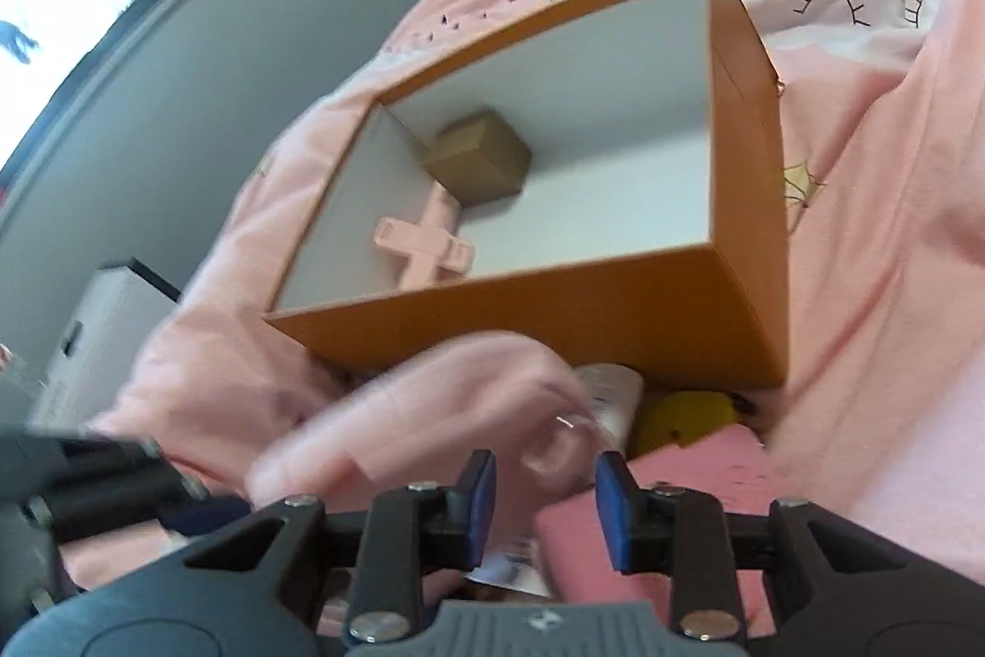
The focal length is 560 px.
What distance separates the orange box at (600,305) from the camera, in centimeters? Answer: 22.9 cm.
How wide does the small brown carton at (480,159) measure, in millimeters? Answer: 74 mm.
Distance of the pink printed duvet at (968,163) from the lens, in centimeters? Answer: 19.5 cm.
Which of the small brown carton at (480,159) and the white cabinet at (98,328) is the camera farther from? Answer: The white cabinet.
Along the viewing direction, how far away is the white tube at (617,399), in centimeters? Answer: 26.0 cm.
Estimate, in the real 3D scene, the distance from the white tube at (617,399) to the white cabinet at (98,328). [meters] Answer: 0.863 m.
